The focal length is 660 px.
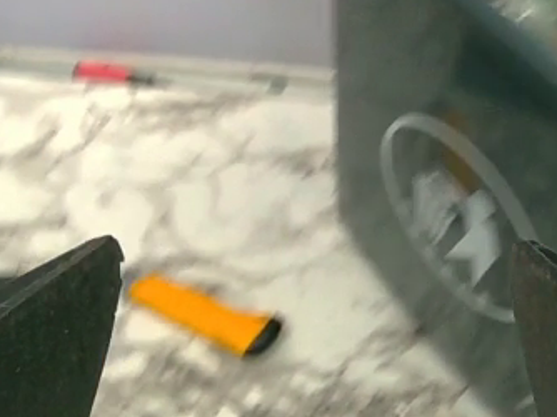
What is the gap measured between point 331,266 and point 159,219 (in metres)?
0.16

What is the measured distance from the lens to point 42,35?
2.300 ft

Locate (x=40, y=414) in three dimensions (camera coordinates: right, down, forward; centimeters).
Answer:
(-4.0, 3.5, 11.6)

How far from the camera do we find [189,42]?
0.69 m

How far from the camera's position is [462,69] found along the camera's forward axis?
0.925ft

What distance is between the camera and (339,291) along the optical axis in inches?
21.79

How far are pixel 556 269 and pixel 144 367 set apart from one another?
0.45 meters

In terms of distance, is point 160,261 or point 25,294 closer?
point 25,294

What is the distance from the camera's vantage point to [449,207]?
36.5 centimetres

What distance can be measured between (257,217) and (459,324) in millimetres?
216

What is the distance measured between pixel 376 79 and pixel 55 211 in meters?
0.35

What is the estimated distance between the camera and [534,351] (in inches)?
5.02

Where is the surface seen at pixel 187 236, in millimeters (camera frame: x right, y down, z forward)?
(-78, 23, 584)

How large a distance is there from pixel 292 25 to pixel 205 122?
0.427 ft

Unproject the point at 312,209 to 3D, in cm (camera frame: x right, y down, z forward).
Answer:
(3.2, 0.0, 59.7)

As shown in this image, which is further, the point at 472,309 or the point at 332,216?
the point at 332,216

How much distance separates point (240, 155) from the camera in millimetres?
631

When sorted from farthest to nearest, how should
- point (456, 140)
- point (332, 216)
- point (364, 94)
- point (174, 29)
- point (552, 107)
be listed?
point (174, 29)
point (332, 216)
point (364, 94)
point (456, 140)
point (552, 107)

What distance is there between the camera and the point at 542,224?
292 millimetres

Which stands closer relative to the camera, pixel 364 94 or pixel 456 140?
pixel 456 140

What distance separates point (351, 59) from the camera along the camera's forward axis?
0.38 m

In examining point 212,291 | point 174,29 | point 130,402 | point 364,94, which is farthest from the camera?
point 174,29

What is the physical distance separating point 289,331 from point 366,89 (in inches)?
9.19
